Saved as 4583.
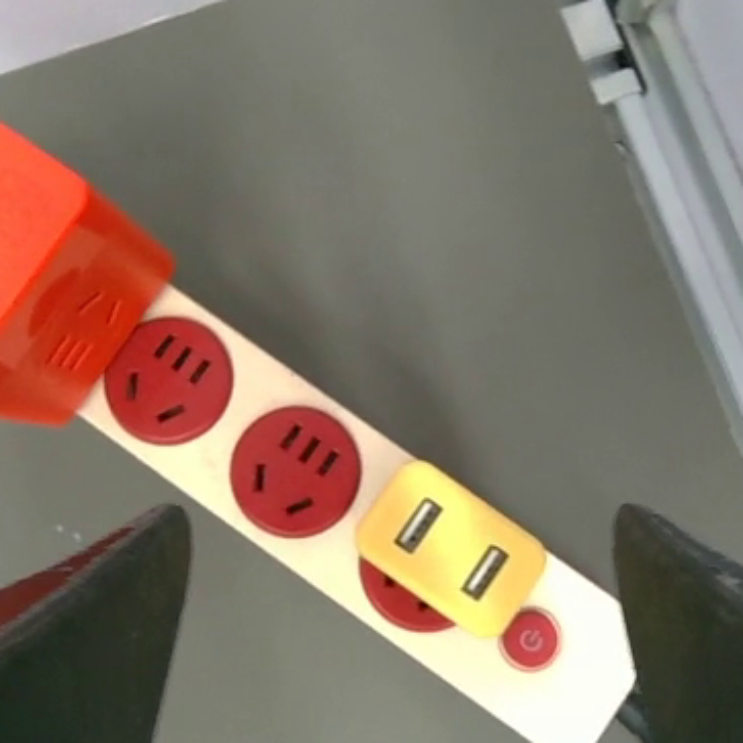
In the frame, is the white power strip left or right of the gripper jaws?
Right.
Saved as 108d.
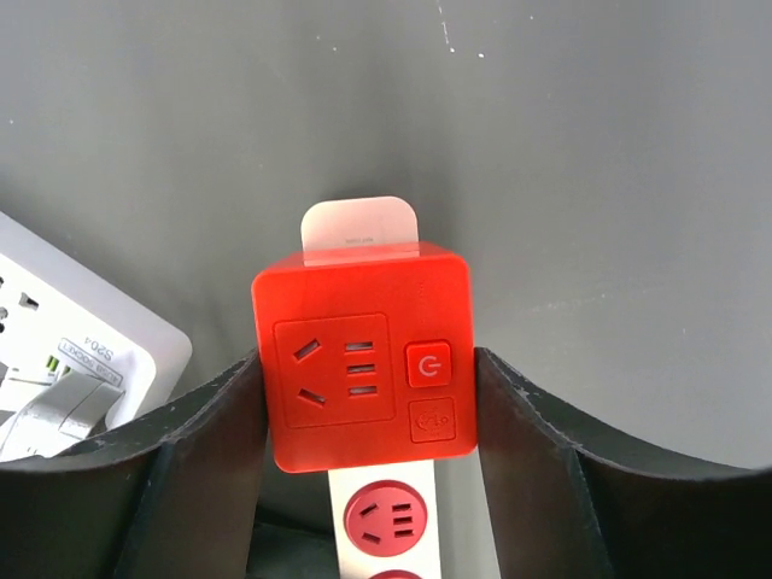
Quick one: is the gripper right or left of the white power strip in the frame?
Right.
